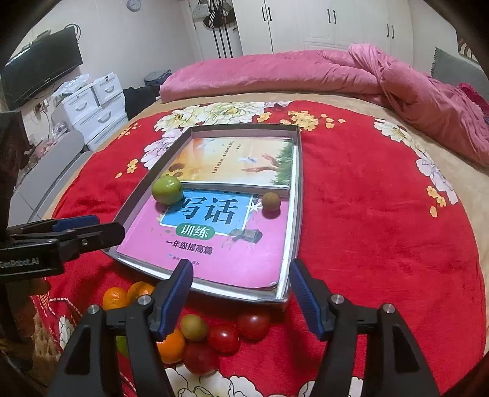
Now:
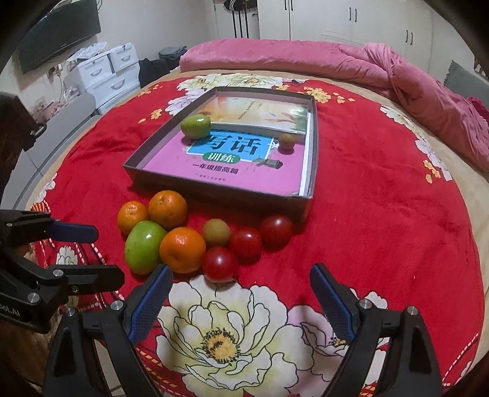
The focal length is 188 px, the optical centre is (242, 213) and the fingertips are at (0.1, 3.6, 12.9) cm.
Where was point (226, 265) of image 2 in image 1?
[204, 362]
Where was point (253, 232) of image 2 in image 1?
[229, 330]
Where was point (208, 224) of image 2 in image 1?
[184, 324]
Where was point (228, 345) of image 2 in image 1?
out of view
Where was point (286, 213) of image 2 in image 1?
[264, 308]
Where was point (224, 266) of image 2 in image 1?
[203, 363]
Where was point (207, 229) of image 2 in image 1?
[184, 329]
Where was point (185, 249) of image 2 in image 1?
[165, 349]
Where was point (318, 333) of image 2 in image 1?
out of view
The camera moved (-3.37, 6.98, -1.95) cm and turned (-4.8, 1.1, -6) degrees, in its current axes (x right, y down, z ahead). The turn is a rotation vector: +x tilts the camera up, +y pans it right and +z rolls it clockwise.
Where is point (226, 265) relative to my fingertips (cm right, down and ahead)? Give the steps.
Same point in image 1: (204, 362)
Lens distortion: too large to triangulate
Depth ≈ 14.5 cm
Right of the camera = (x - centre x) * depth / focal length = (226 - 242) * 14.5 / 188 = -1.2 cm
Down from the camera = (y - centre y) * depth / focal length = (265 - 213) * 14.5 / 188 = 4.0 cm
From the fingertips = (right, down, depth) - fingertips = (-1.2, 4.0, 14.5) - (0.1, 3.6, 12.9) = (-1.3, 0.4, 1.6) cm
Between the fingers? maybe
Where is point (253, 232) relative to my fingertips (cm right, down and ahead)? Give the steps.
Same point in image 1: (229, 330)
Lens distortion: too large to triangulate
Depth ≈ 16.2 cm
Right of the camera = (x - centre x) * depth / focal length = (253 - 242) * 16.2 / 188 = 0.9 cm
Down from the camera = (y - centre y) * depth / focal length = (232 - 213) * 16.2 / 188 = 1.6 cm
From the fingertips = (right, down, depth) - fingertips = (0.9, 1.6, 16.2) - (0.1, 3.6, 12.9) = (0.8, -2.0, 3.3) cm
Between the fingers? no
